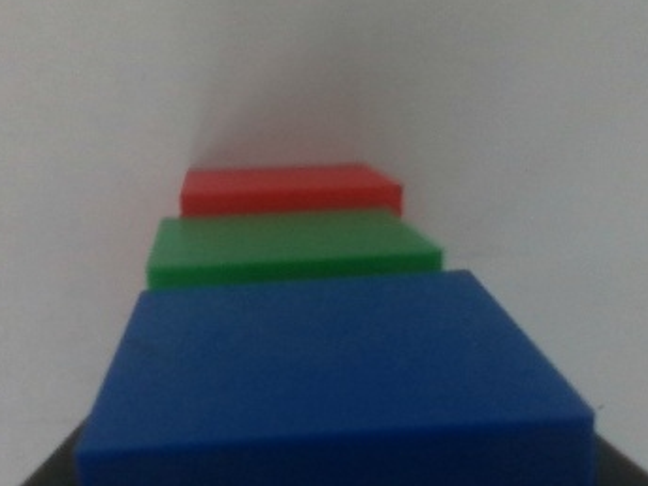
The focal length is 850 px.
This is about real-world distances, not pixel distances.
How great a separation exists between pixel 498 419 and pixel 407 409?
0.038ft

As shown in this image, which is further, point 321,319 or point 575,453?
point 321,319

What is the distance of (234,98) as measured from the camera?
0.773 feet

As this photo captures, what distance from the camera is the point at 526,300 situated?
254 millimetres

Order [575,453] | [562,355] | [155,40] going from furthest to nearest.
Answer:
[562,355], [155,40], [575,453]

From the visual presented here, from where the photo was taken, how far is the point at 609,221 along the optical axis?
25.3 centimetres

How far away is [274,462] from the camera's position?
9.9cm

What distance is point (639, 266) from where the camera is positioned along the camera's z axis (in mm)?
256

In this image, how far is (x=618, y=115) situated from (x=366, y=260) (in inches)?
4.02

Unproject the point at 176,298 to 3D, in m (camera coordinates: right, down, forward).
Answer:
(-0.029, 0.011, 0.166)

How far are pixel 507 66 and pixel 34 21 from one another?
0.425 feet

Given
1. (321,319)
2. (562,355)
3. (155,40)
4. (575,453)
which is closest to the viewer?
(575,453)

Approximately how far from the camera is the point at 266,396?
113mm

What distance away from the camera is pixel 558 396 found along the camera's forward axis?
11.0 cm

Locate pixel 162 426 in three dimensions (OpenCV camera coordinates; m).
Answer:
(-0.019, 0.022, 0.101)

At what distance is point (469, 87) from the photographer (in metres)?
0.24

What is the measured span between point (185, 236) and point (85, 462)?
0.378 feet

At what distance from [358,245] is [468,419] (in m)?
0.10

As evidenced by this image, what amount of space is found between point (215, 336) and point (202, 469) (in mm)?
46

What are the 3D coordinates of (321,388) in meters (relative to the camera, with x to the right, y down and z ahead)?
(0.000, 0.020, 0.116)

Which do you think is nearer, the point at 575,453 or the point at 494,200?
the point at 575,453

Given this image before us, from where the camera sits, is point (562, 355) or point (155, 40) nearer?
point (155, 40)

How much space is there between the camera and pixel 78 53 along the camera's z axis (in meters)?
0.23
